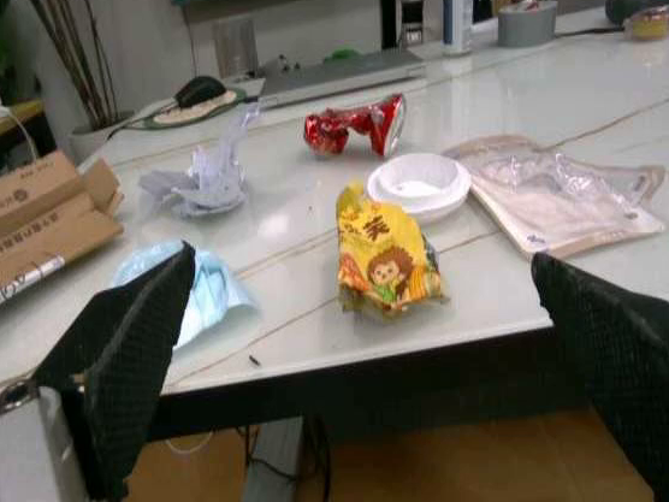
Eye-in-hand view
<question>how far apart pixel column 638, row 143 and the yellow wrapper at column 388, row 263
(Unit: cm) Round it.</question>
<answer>31 cm</answer>
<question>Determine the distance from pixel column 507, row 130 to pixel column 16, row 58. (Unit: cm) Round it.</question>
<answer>304 cm</answer>
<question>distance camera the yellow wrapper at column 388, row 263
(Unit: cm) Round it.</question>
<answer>28 cm</answer>
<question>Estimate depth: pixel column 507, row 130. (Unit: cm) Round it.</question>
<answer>47 cm</answer>
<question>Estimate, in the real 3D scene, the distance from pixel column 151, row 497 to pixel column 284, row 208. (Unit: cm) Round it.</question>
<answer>102 cm</answer>
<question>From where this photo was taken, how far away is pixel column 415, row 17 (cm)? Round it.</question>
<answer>105 cm</answer>
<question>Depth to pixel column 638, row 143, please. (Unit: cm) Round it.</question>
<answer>40 cm</answer>
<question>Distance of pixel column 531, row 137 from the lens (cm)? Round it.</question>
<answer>45 cm</answer>
